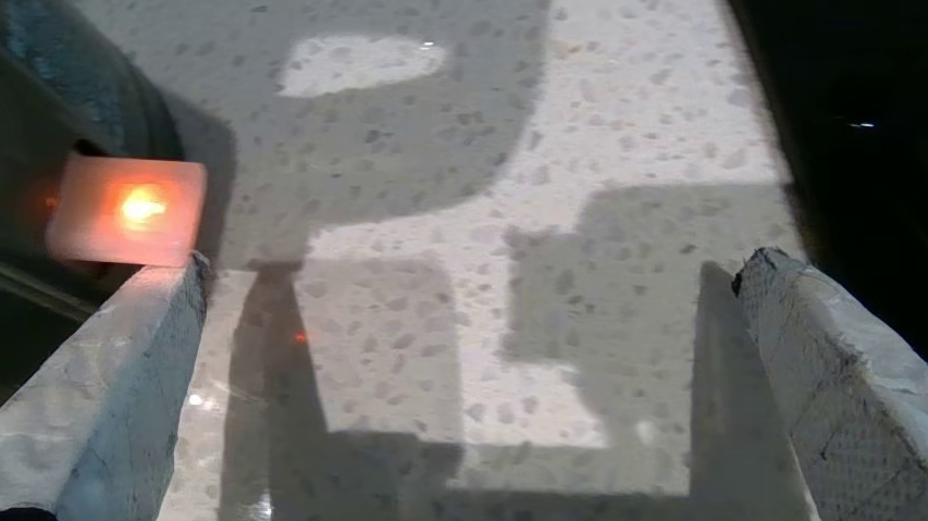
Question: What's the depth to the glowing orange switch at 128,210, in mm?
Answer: 111 mm

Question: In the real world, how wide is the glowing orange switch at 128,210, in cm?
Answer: 2.2 cm

